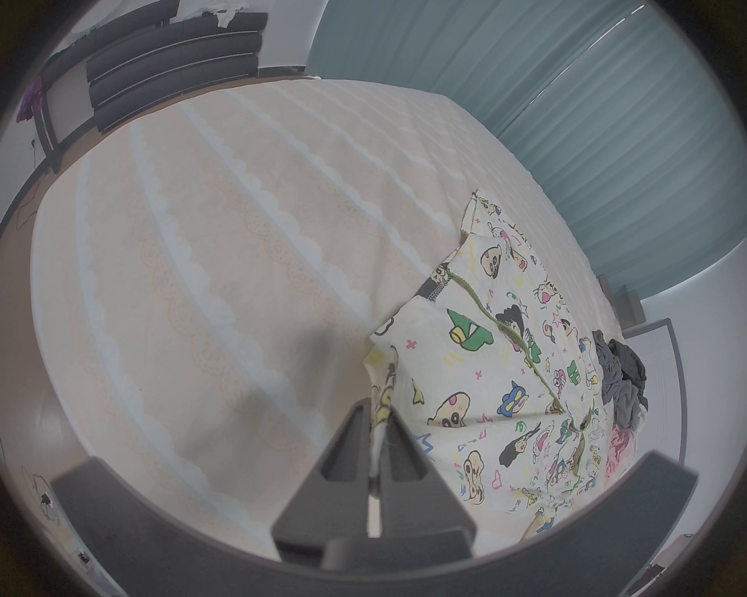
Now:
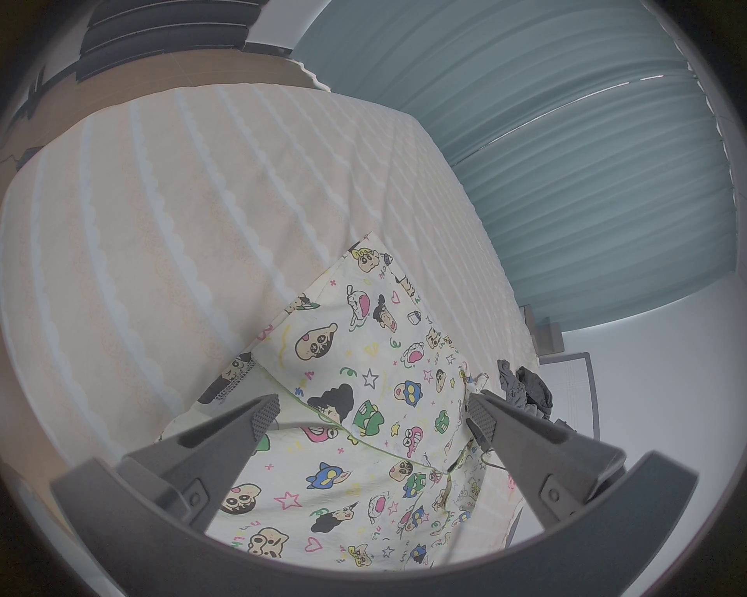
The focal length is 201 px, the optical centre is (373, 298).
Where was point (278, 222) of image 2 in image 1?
[374, 180]
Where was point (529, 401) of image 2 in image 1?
[624, 376]
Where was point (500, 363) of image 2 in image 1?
[595, 334]
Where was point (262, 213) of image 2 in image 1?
[355, 172]
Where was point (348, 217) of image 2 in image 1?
[437, 178]
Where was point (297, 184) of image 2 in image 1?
[379, 149]
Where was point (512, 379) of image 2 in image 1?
[608, 351]
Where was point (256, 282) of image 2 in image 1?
[370, 236]
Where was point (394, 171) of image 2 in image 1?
[455, 140]
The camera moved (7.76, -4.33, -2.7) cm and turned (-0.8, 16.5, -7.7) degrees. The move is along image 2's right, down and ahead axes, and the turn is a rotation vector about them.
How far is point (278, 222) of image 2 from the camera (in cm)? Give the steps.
Match in image 1: (374, 180)
Lens distortion: too large to triangulate
Depth: about 22.4 cm
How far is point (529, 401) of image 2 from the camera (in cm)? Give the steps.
Match in image 1: (624, 376)
Lens distortion: too large to triangulate
Depth: about 72.3 cm
